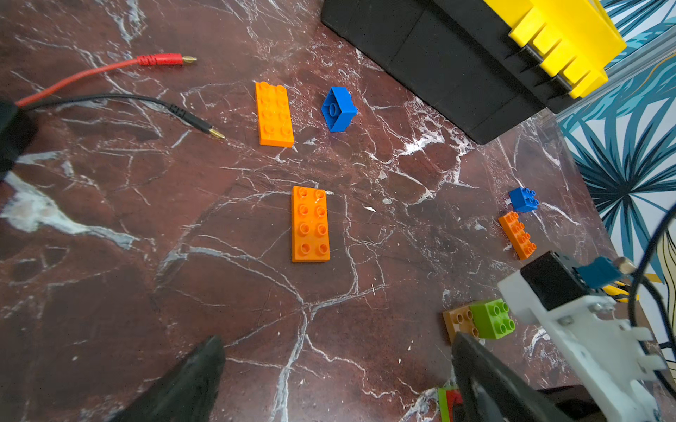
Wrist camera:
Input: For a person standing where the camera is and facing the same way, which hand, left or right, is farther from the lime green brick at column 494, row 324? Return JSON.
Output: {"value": "left"}
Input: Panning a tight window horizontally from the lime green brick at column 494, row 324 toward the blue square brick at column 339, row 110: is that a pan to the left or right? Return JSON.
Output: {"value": "left"}
